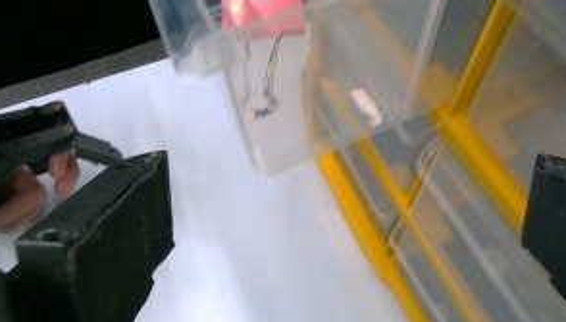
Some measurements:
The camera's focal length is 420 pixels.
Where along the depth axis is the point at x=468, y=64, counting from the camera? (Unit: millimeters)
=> 158 millimeters.
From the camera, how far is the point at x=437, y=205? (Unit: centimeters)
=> 22.2 centimeters.
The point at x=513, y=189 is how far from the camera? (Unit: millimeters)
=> 162 millimeters.
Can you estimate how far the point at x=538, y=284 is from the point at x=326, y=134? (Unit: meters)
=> 0.100 meters.
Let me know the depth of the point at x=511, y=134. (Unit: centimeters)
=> 15.6 centimeters.
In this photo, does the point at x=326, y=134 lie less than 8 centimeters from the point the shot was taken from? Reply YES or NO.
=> NO.
